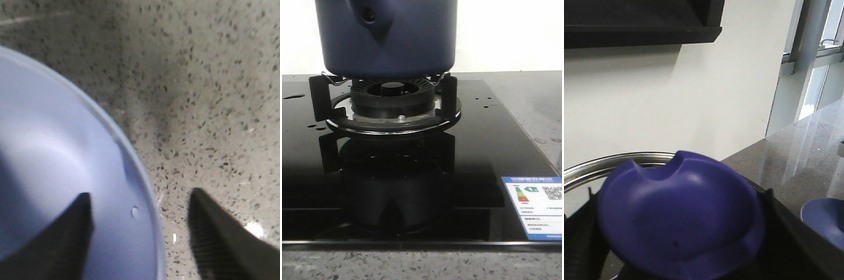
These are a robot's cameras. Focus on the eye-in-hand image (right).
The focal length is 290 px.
Input: Q: how far are the fingertips from the purple lid knob at 679,216?
Output: About 0.015 m
